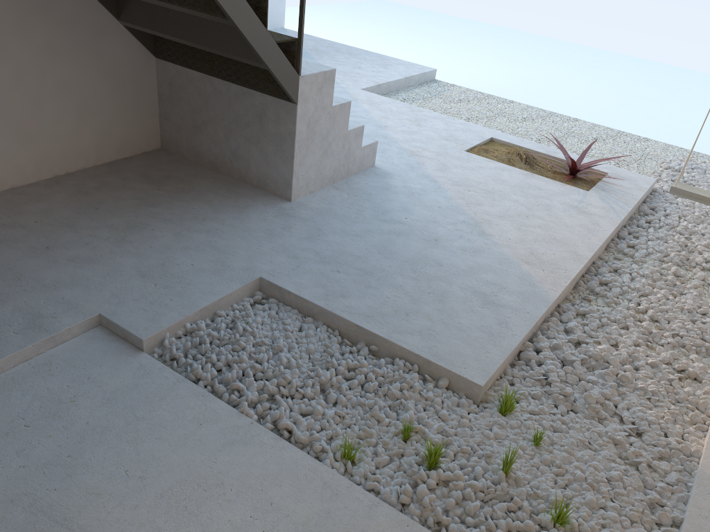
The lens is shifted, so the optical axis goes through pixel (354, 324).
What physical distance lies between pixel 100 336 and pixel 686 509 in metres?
2.35

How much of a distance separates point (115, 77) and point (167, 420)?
2.46 m

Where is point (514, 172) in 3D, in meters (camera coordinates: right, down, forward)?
(1.20, -1.14, 4.60)

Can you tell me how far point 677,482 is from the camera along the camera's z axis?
2.30 meters

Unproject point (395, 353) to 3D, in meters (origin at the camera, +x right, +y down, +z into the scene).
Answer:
(0.18, 0.13, 2.68)

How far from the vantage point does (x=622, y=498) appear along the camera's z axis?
218 cm

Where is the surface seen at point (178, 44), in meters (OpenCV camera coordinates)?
(-1.06, -1.68, 3.67)

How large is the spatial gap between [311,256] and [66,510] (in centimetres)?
174

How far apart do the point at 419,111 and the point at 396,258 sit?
9.52 ft

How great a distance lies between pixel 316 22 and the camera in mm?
13014

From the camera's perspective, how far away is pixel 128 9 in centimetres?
343

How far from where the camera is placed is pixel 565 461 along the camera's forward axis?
230cm

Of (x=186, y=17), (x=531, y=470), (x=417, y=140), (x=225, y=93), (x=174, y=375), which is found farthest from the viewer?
(x=417, y=140)

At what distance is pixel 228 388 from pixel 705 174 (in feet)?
16.3

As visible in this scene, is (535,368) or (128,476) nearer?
(128,476)

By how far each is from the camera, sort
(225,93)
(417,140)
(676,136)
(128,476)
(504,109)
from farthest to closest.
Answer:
(676,136), (504,109), (417,140), (225,93), (128,476)

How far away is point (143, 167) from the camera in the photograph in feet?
12.7

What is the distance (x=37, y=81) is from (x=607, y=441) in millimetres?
3351

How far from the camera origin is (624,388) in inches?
107

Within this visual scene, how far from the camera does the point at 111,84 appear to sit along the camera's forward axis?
12.0 ft

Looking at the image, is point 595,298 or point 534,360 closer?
point 534,360

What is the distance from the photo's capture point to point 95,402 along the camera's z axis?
7.33 ft
